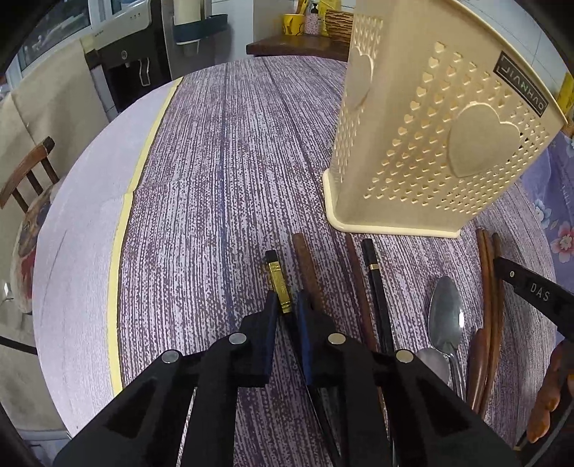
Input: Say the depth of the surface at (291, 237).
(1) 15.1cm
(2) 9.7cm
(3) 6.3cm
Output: (1) 15.1cm
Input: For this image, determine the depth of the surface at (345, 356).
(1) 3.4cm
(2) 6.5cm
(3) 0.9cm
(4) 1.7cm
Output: (2) 6.5cm
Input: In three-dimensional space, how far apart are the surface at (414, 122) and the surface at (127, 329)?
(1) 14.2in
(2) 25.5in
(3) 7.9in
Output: (3) 7.9in
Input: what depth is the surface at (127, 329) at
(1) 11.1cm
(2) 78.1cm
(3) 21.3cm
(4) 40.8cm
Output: (1) 11.1cm
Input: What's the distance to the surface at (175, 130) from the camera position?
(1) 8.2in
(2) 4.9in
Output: (1) 8.2in
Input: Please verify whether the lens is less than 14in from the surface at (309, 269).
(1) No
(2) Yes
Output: (2) Yes
